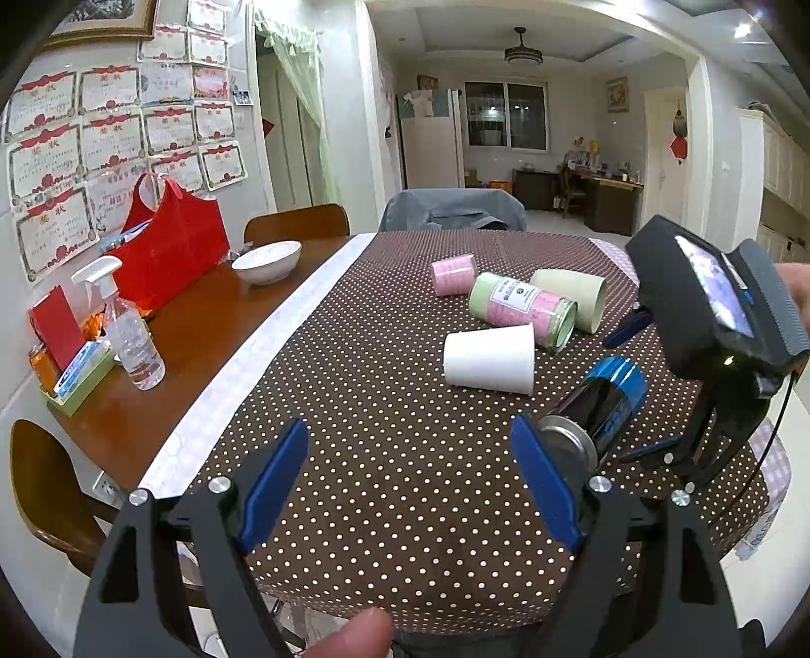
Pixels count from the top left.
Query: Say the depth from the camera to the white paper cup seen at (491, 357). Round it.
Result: 28 centimetres
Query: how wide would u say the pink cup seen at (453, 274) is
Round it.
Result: 7 centimetres
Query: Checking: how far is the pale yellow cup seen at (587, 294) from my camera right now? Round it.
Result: 34 centimetres
